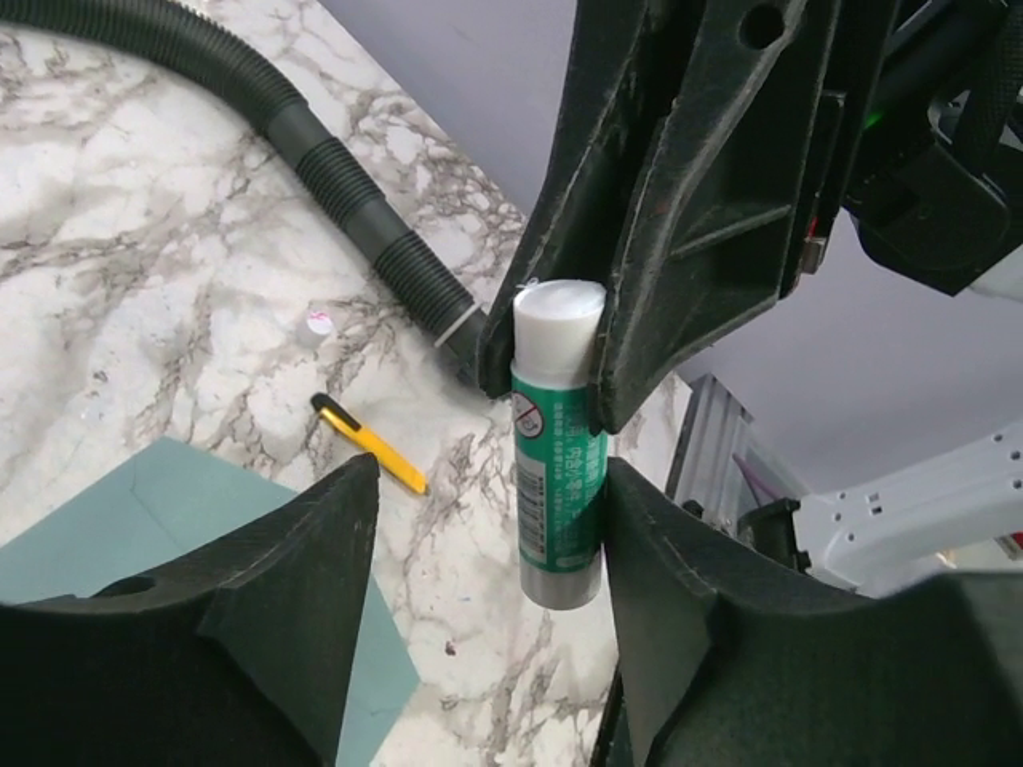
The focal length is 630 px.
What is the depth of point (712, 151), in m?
0.118
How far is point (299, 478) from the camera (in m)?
0.412
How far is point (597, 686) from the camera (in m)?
0.491
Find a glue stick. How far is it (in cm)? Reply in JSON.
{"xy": [560, 459], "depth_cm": 12.3}
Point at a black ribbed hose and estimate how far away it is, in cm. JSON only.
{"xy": [165, 32], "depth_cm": 46.3}
